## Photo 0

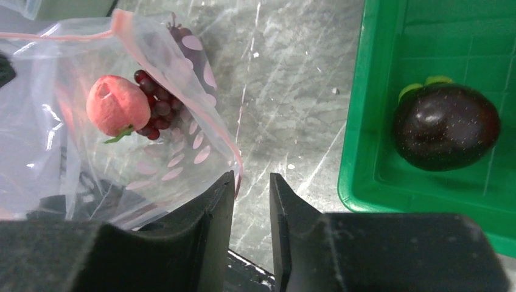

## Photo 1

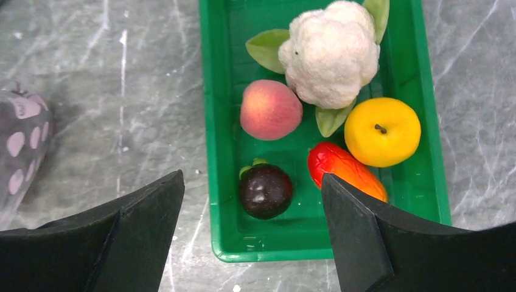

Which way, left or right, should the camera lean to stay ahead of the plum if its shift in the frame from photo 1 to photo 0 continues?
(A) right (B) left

A

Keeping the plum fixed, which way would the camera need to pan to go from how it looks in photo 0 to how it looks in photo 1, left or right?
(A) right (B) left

A

